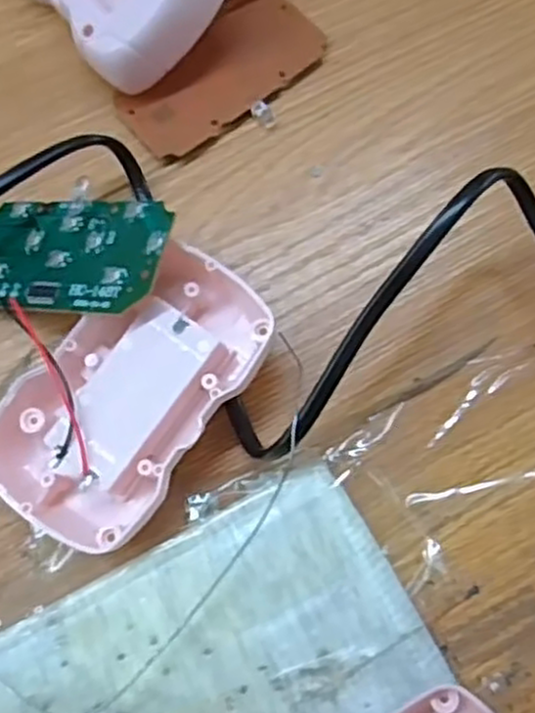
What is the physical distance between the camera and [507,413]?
0.23m

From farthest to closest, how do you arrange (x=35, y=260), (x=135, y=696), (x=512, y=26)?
(x=512, y=26)
(x=35, y=260)
(x=135, y=696)

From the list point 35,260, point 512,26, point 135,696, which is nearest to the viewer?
point 135,696

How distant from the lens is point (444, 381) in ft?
0.76

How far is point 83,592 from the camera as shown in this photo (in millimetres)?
216

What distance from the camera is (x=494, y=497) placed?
22.4 centimetres

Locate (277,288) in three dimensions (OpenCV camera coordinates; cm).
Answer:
(0.4, -2.2, 24.5)

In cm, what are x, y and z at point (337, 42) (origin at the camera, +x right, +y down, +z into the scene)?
(2.6, -11.2, 26.7)

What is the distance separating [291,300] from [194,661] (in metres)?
0.11

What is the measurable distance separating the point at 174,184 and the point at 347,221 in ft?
0.20

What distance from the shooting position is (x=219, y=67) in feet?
0.86

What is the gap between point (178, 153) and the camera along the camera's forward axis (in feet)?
0.84

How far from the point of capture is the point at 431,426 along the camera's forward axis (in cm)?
22.9

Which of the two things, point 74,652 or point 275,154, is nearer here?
point 74,652

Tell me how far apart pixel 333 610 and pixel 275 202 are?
13.1 centimetres

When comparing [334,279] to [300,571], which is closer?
[300,571]

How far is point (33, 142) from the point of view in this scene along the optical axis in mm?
258

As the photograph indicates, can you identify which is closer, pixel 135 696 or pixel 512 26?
pixel 135 696

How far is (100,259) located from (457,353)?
0.374 feet

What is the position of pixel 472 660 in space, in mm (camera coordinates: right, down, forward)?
(59, 87, 210)

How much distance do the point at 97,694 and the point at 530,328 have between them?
170mm

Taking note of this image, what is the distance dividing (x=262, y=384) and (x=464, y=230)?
0.09 meters

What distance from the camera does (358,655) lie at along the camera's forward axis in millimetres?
206
